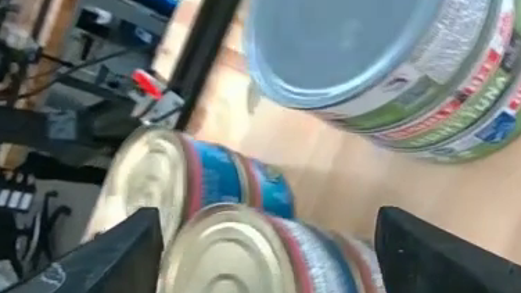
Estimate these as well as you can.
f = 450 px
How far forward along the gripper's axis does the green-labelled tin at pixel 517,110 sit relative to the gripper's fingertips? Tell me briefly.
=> Roughly 0.078 metres.
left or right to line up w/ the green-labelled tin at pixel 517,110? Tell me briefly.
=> Right.
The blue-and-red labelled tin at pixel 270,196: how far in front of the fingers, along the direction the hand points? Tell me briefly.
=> Around 0.147 metres to go.
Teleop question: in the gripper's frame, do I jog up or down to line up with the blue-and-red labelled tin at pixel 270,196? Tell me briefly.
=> You'd move down.
